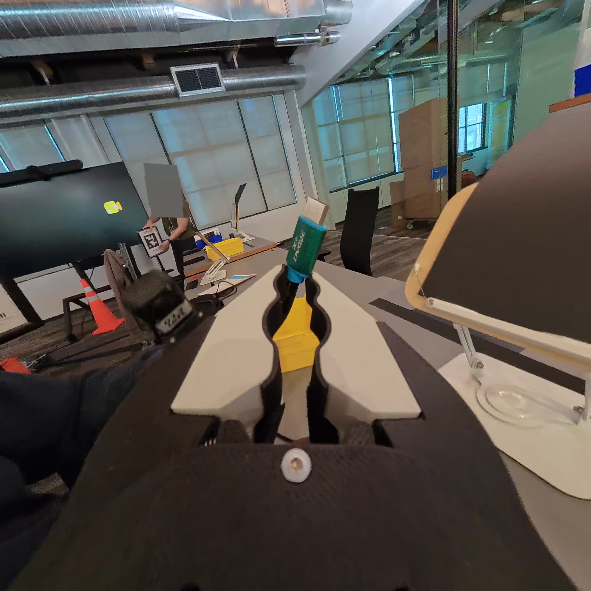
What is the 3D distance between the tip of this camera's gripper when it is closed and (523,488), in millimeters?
394

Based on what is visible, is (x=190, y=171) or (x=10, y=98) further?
(x=190, y=171)

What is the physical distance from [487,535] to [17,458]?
1.631 ft

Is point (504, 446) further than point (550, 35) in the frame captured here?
No

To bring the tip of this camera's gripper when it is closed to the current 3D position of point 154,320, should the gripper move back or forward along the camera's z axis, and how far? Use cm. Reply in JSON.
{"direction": "forward", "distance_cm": 8.8}

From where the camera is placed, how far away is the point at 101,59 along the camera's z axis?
3.43 meters

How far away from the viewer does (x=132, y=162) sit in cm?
425.6

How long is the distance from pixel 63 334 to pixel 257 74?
4.91 meters

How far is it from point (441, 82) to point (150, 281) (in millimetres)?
7066

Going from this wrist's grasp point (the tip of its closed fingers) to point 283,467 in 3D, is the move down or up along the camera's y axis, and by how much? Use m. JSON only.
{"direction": "down", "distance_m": 0.050}

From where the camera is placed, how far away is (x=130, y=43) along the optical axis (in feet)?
8.01

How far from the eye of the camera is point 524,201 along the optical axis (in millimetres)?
352

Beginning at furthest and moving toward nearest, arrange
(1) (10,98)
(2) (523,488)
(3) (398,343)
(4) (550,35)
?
(4) (550,35) → (1) (10,98) → (2) (523,488) → (3) (398,343)

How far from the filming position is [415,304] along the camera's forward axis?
1.405 feet

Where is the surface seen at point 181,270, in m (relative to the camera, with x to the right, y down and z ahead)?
(-1.355, -0.297, 2.938)

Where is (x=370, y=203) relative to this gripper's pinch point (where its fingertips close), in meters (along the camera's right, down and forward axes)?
(0.388, -0.464, 1.139)

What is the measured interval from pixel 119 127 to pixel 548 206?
18.351 feet

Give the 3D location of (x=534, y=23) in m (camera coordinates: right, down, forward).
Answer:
(3.421, -3.893, 3.553)

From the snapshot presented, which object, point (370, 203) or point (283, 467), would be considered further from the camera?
point (370, 203)

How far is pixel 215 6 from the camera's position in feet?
8.07

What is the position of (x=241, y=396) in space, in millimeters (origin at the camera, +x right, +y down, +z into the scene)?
(-15, 27, 67)

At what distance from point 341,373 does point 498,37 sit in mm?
6103

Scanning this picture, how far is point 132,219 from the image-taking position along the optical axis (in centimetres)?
321.7

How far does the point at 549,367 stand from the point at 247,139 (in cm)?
562.2

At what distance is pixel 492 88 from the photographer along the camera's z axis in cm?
418.7

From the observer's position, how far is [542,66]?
3.67 meters

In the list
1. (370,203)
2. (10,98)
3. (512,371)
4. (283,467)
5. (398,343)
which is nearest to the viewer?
(283,467)
